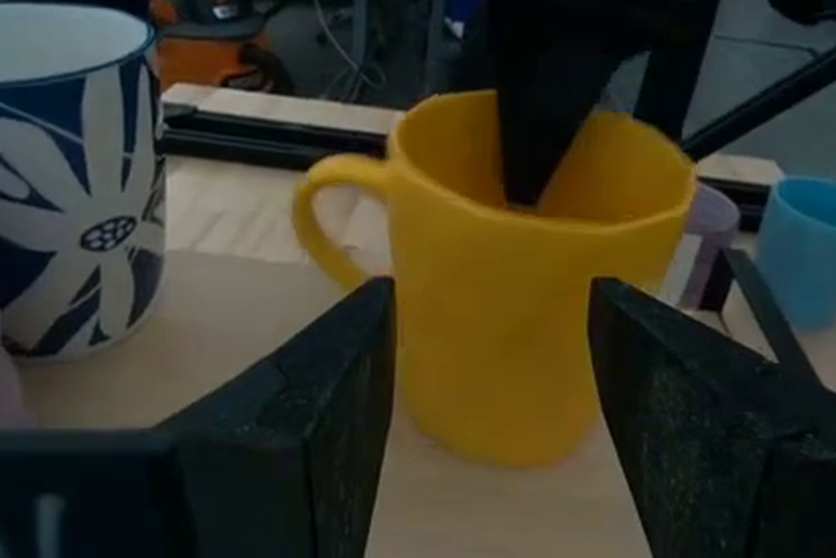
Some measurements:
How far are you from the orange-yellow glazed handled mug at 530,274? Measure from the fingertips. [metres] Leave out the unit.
0.05
